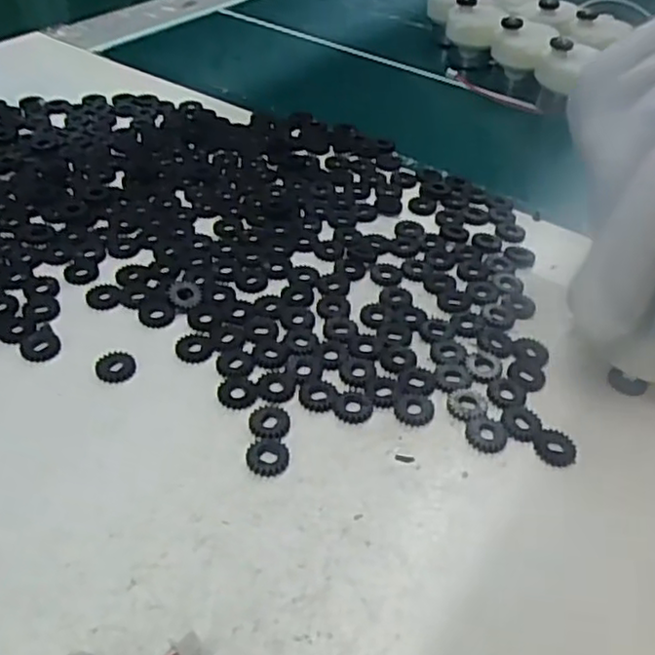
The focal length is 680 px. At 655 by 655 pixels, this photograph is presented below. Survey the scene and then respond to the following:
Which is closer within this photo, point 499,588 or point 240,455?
point 499,588

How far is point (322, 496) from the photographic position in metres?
0.164

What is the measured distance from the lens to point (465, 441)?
177 millimetres

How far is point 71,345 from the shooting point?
7.72 inches

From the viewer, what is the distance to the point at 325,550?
15.3cm

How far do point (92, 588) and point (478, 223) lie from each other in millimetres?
179

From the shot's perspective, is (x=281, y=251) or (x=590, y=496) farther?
(x=281, y=251)

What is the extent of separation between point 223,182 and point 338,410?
12.1 cm

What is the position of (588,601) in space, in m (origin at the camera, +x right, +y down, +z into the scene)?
(0.057, 0.060, 0.148)

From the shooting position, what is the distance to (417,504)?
0.533ft

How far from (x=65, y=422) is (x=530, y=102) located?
0.268 meters

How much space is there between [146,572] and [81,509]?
2.3cm

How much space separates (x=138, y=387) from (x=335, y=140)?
0.153 metres

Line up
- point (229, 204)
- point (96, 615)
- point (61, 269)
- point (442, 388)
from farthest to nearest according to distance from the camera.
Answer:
point (229, 204) > point (61, 269) > point (442, 388) > point (96, 615)

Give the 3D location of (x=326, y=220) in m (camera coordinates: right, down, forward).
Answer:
(-0.001, -0.039, 0.248)

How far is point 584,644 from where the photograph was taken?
141mm

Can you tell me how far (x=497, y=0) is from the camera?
0.374 meters

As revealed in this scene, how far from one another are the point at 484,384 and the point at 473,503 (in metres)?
0.039

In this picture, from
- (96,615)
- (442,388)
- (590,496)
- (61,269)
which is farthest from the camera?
(61,269)

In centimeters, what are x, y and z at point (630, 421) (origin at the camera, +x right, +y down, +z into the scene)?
(8.4, 2.6, 18.8)

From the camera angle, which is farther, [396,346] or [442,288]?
[442,288]

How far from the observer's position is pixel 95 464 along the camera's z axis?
16.8 cm

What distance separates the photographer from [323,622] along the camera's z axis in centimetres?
14.0
